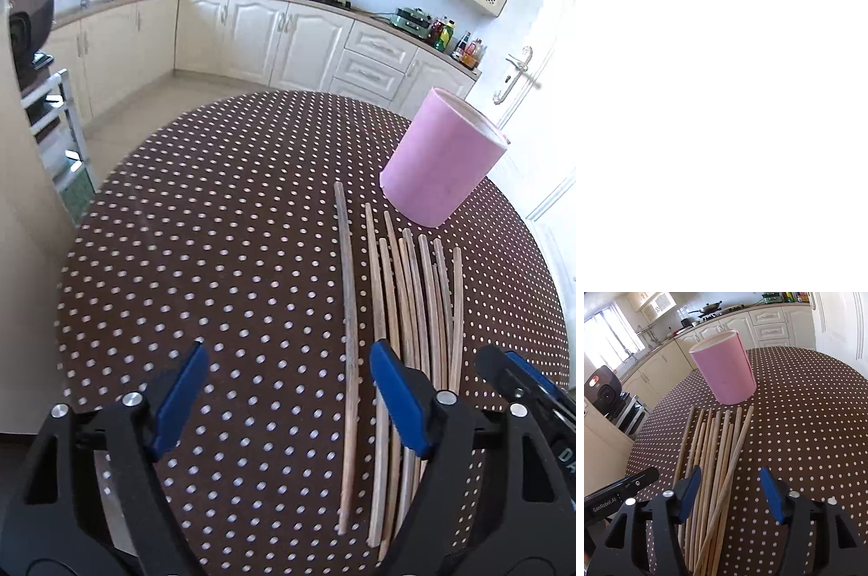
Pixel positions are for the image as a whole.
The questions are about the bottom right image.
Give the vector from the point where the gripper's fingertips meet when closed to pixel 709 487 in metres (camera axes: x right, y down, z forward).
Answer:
(-0.026, 0.026, 0.022)

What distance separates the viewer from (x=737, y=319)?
1214mm

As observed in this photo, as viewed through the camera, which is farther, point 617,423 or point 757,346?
point 757,346

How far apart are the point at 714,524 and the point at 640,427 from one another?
902mm

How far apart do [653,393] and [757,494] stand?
5.726ft

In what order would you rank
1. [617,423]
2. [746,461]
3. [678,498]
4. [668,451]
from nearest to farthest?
[678,498] < [746,461] < [668,451] < [617,423]

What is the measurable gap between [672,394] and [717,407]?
0.19 meters

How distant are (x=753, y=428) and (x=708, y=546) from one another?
6.41 inches

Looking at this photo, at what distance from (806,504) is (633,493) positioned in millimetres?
135

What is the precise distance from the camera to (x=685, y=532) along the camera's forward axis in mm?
128

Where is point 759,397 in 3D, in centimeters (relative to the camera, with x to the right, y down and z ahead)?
(5.6, -6.2, 21.9)

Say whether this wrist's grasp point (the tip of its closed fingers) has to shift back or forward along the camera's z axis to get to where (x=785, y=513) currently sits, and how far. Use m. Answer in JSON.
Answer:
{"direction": "back", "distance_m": 0.066}

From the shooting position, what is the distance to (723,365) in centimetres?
17.1

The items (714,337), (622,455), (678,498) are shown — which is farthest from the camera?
(622,455)

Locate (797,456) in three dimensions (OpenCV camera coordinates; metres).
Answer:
(0.084, 0.027, 0.142)

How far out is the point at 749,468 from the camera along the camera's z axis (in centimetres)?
15.9

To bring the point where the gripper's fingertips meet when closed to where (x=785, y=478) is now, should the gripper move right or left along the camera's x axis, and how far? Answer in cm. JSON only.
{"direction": "right", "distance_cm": 6.0}

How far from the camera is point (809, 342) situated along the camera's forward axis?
1150 millimetres

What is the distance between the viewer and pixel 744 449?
17.5 cm

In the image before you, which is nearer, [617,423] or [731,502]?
[731,502]

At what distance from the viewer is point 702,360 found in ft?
0.55

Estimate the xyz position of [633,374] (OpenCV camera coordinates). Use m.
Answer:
(-1.064, -0.675, 1.176)

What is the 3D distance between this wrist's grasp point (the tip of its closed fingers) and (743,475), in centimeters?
3.3

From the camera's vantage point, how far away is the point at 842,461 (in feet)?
0.37

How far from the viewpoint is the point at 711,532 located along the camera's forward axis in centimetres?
11.4

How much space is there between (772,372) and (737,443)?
178 mm
